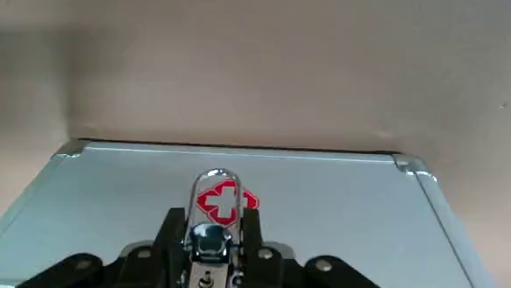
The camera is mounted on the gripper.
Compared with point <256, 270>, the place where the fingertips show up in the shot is higher.
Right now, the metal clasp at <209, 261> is 17 millimeters from the gripper tips.
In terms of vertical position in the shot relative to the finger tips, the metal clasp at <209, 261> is further down.
